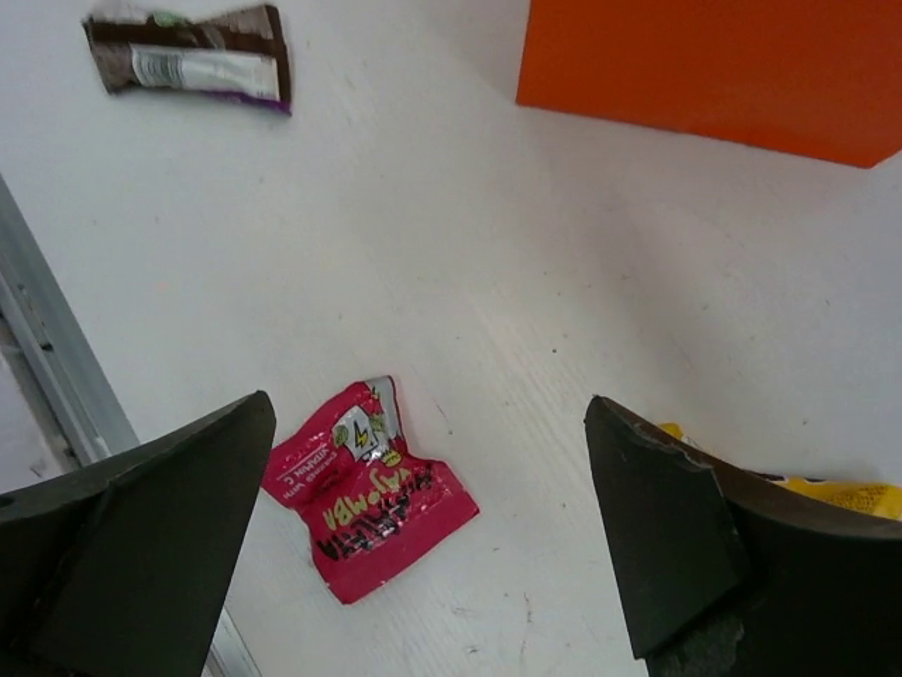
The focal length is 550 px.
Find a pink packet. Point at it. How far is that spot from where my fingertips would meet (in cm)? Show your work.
Where the fingertips would meet: at (428, 408), depth ≈ 14.9 cm
Pink packet: at (369, 491), depth ≈ 28.9 cm
Ahead = object depth - fingertip depth = 28.9 - 14.9 = 14.0 cm
Right of the fingertips ≈ -3.6 cm
Down from the fingertips ≈ 5.9 cm
Straight-line distance = √(ahead² + right² + down²) = √(14.0² + (-3.6)² + 5.9²) = 15.6 cm
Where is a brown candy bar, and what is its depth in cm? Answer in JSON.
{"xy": [190, 57], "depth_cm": 30.3}
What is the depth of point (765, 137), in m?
0.306
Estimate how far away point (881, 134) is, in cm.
28.3
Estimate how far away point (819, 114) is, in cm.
27.7
